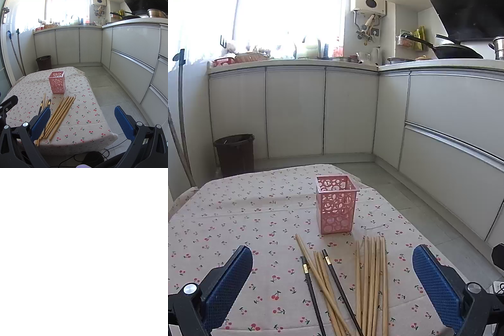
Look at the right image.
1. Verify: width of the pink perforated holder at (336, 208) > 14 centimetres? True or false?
false
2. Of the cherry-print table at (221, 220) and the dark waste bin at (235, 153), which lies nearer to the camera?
the cherry-print table
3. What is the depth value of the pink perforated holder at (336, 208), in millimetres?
~383 millimetres
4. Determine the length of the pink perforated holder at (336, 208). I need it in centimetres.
~12.5 centimetres
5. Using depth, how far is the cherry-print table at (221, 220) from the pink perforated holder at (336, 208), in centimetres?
~28.4 centimetres
